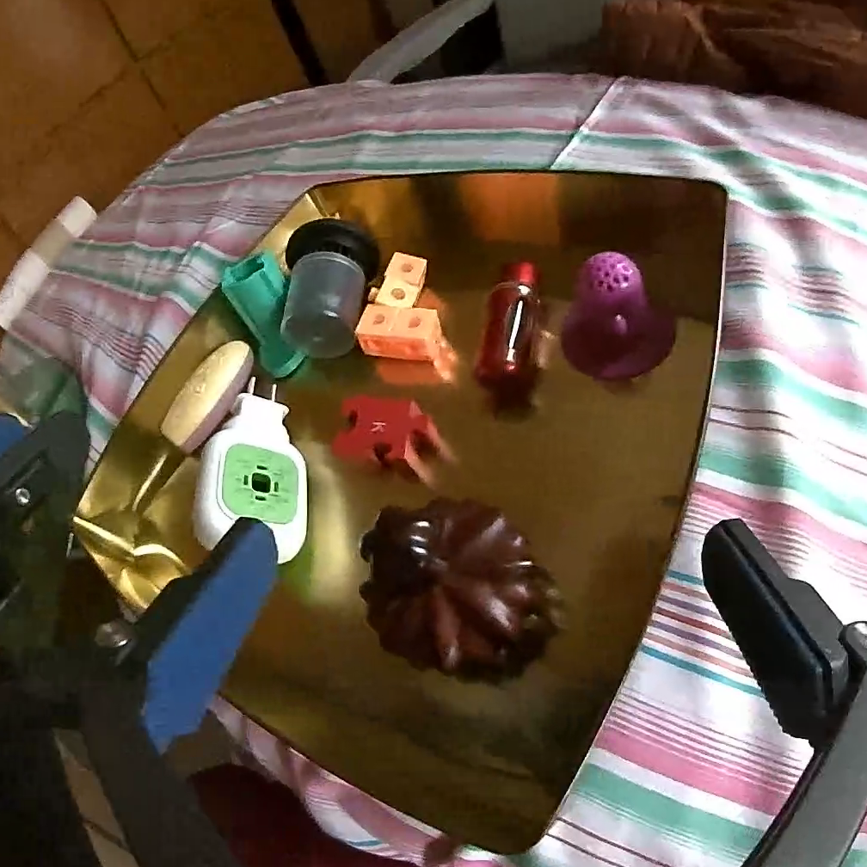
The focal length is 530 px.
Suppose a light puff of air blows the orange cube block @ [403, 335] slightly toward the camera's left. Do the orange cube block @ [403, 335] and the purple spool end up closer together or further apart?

further apart

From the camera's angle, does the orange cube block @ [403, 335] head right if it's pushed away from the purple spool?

no

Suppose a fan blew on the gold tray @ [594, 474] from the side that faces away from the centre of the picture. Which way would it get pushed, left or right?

left

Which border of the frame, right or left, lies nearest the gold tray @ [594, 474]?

right

